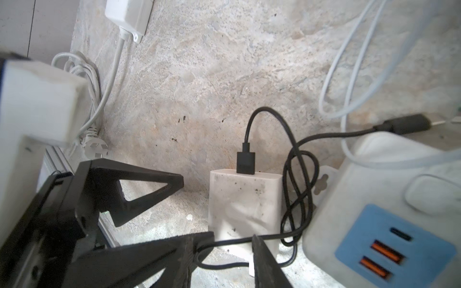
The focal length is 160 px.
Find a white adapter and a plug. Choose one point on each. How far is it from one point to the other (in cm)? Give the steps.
White adapter: pixel (128, 13), depth ~ 19.3 cm
Plug: pixel (245, 156), depth ~ 12.4 cm
Difference in the image plane ~ 20.5 cm
Depth difference = 19.3 - 12.4 = 6.9 cm
Distance = sqrt(difference in the image plane**2 + depth difference**2) = sqrt(20.5**2 + 6.9**2) = 21.6 cm
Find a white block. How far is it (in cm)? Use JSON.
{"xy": [245, 197], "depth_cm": 11.3}
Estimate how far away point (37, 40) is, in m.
0.344
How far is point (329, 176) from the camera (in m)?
0.115
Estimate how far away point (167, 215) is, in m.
0.197
